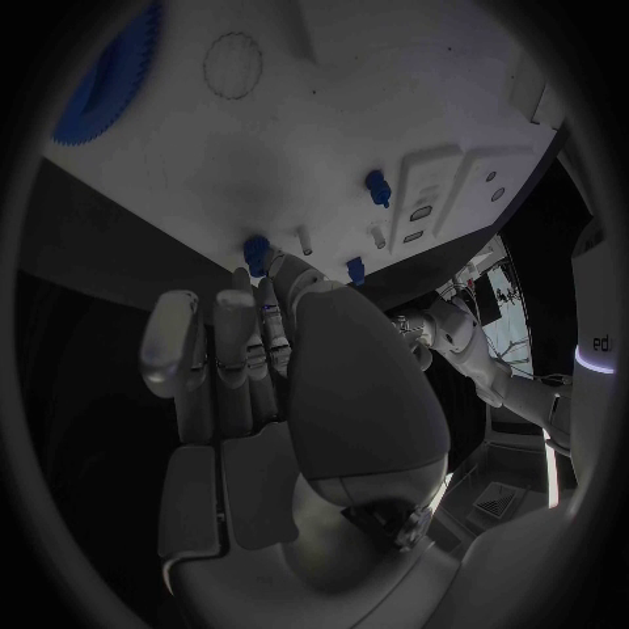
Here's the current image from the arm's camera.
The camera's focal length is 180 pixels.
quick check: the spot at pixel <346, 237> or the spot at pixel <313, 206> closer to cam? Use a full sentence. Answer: Of the spot at pixel <346, 237> and the spot at pixel <313, 206>, the lower depth value goes to the spot at pixel <313, 206>.
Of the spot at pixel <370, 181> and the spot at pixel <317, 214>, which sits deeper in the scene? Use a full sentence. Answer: Of the spot at pixel <370, 181> and the spot at pixel <317, 214>, the one sitting further away is the spot at pixel <317, 214>.
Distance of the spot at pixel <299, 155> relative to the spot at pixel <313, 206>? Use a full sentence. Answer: Between the spot at pixel <313, 206> and the spot at pixel <299, 155>, the distance is 37mm.
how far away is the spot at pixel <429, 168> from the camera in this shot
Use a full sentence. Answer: In this image, the depth of the spot at pixel <429, 168> is roughly 92mm.
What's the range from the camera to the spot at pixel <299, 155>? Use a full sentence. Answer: Measured from the camera, the spot at pixel <299, 155> is 81mm away.
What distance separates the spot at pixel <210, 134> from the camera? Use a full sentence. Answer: The photo places the spot at pixel <210, 134> at a depth of 56mm.
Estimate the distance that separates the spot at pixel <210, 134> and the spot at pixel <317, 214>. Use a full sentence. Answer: The 3D distance between the spot at pixel <210, 134> and the spot at pixel <317, 214> comes to 85mm.
